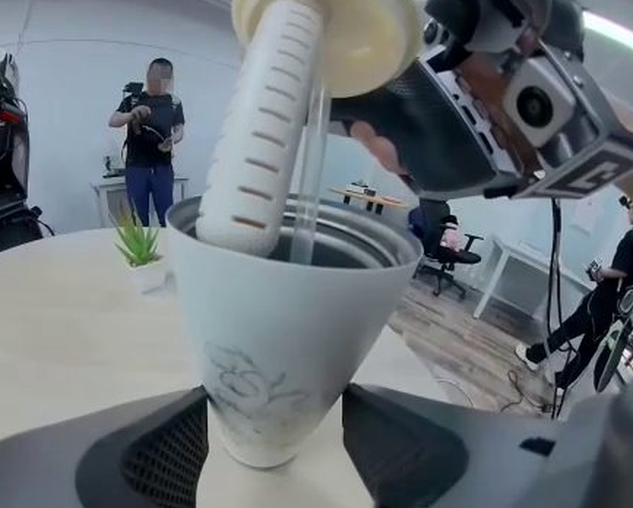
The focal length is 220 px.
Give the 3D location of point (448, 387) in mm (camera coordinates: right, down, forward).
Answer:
(842, 780, 1147)

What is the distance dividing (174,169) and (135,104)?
43.98 inches

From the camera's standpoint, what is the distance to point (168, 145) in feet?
4.31

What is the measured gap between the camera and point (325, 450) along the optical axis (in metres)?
0.14

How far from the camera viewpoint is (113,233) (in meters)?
0.41

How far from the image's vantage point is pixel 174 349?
7.28 inches

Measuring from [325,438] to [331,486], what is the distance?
39mm

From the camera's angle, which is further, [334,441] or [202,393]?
[334,441]

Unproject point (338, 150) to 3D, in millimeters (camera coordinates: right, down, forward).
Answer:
(375, -1649, 3446)

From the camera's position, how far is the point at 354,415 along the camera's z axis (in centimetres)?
7.7

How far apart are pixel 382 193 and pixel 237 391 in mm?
3437

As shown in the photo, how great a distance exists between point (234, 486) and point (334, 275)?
6.60 inches

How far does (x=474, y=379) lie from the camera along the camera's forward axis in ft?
4.18

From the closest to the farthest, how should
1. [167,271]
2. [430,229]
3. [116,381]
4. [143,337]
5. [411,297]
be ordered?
[116,381] → [143,337] → [167,271] → [411,297] → [430,229]

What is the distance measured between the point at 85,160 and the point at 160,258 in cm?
229.2

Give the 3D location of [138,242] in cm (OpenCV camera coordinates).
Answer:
(-22.6, -2.2, 22.9)

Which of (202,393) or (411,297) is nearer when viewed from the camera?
(202,393)

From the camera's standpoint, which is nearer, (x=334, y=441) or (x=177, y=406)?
(x=177, y=406)

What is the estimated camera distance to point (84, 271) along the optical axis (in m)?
0.26

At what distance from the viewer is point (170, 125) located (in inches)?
50.89

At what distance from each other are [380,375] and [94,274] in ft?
1.50

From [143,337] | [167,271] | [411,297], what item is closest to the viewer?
[143,337]

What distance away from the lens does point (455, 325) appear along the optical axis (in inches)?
73.08
